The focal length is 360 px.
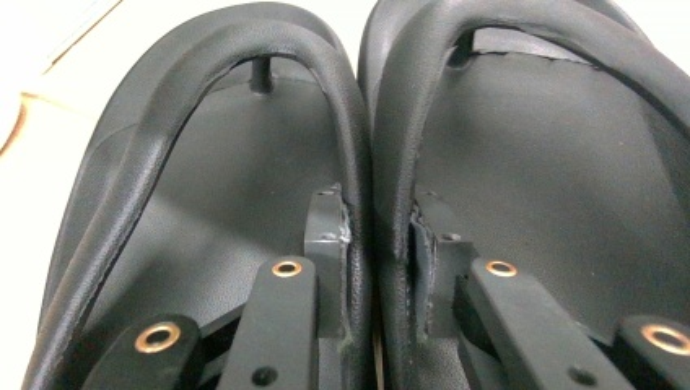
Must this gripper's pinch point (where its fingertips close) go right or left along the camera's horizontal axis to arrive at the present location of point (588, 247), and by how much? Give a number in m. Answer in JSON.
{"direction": "right", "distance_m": 0.094}

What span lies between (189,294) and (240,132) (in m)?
0.084

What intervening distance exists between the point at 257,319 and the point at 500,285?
4.5cm

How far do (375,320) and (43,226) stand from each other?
197 mm

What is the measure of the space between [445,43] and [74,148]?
221mm

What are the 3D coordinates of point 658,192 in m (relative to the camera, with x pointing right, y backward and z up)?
(0.149, -0.166, 0.001)

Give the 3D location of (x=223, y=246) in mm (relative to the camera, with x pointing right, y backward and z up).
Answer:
(-55, -160, -23)

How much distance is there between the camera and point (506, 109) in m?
0.187

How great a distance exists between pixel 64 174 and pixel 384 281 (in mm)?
210

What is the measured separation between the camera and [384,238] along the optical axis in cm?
9.2

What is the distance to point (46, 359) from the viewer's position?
9.0cm

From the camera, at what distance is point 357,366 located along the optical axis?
0.274 ft

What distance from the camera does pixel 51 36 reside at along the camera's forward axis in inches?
10.75

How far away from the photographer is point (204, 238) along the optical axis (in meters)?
0.162

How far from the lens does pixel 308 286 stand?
0.066 m

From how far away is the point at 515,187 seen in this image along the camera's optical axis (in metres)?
0.167

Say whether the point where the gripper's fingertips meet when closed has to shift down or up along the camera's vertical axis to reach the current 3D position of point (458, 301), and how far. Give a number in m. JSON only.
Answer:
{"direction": "down", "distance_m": 0.017}

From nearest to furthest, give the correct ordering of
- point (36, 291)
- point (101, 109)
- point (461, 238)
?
point (461, 238)
point (36, 291)
point (101, 109)

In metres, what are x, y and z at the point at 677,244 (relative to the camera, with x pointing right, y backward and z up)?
(0.142, -0.150, -0.021)

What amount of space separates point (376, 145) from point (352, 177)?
0.62 inches

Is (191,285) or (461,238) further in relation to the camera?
(191,285)

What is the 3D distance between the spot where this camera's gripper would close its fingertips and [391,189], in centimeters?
2.0

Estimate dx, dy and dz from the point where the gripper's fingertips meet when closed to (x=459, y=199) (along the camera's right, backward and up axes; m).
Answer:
(0.044, -0.051, 0.004)

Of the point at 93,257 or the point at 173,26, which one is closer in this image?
the point at 93,257

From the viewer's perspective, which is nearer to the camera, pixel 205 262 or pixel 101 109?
pixel 205 262

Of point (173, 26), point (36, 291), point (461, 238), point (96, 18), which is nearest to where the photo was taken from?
point (461, 238)

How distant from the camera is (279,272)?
0.072 metres
